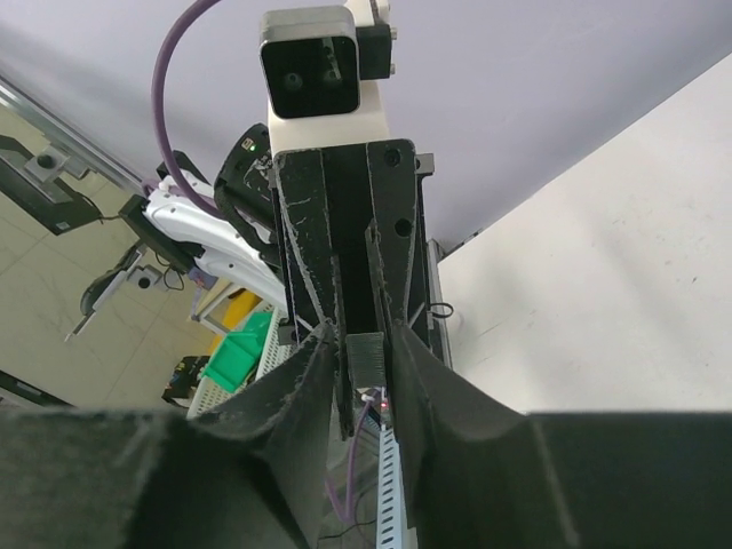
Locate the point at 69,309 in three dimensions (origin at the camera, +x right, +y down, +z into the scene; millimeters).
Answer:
(-1339, 143, 1976)

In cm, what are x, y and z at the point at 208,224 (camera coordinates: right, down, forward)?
(-15.1, -5.0, 42.2)

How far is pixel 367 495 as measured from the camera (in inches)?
21.42

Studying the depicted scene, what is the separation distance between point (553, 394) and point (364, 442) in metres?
0.279

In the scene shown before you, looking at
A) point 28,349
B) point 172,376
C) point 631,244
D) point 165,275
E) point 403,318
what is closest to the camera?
point 403,318

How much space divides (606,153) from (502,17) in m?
0.240

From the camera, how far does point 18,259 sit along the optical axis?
1907mm

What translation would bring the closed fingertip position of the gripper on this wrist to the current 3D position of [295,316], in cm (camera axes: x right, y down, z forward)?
(-3.3, 0.1, 6.2)

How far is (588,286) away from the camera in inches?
19.14

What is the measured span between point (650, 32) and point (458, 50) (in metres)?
0.269

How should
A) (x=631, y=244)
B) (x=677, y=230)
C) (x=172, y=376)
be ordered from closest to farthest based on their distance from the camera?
(x=677, y=230) → (x=631, y=244) → (x=172, y=376)

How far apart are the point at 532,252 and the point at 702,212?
0.635ft

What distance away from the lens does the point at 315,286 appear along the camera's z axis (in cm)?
17.6

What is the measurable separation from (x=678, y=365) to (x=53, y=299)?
7.484 ft

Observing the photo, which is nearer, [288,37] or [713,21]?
[288,37]

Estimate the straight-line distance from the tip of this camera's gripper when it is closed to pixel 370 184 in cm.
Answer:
7.2

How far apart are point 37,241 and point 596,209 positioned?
2292mm

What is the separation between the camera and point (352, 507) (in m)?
0.542

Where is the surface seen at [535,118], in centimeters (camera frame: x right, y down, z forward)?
(26.6, -25.2, 70.2)

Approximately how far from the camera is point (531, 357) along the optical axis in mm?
484

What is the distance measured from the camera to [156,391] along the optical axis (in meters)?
2.115

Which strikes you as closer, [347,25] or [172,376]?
[347,25]

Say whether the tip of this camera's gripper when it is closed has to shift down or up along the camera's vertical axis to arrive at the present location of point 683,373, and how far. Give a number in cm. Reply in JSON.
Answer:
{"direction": "down", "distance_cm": 6.1}

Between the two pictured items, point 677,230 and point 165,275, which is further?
point 165,275

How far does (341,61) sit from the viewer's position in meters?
0.188

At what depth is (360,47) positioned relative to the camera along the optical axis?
0.618 feet

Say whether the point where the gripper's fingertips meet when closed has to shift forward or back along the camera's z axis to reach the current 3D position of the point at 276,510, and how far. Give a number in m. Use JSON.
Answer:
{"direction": "back", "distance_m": 0.087}
